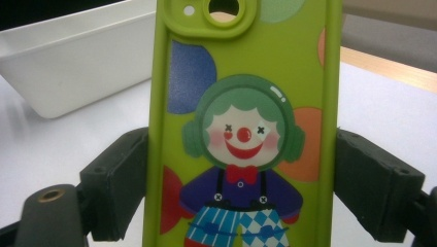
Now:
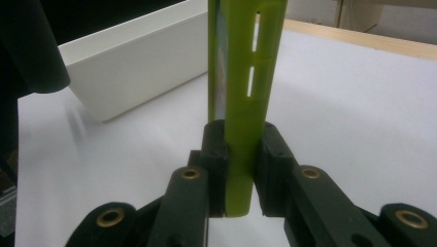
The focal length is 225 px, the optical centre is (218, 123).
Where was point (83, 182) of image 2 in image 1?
[19, 185]
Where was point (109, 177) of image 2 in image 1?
[50, 179]
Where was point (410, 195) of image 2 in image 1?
hidden
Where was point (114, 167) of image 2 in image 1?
[57, 168]
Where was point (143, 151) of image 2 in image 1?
[90, 152]
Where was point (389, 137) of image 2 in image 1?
hidden
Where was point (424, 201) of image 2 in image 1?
hidden
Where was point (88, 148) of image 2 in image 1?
[29, 148]
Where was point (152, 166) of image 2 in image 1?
hidden
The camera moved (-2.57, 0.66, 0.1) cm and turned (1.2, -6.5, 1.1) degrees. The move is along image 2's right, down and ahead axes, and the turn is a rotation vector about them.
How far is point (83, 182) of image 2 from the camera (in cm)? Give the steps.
Match in image 1: (19, 185)
Lens distortion: small
Without the rotation = (19, 185) rotated by (-1.2, 6.5, -1.1) degrees = (61, 188)
Shift in x = 61 − 83 = -22 px
Pixels from centre = 61 − 218 = -157 px
Depth = (focal length × move right − pixels from centre × move ahead) ÷ shift = (225 × (-2.57) − (-157) × 0.1) ÷ (-22) = (-578.25 − (-15.7)) ÷ (-22) = -562.55 ÷ (-22) = 25.6 cm
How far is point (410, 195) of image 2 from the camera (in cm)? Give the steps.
Match in image 1: hidden, so can't triangulate
Depth by eye ≈ 17.9 cm
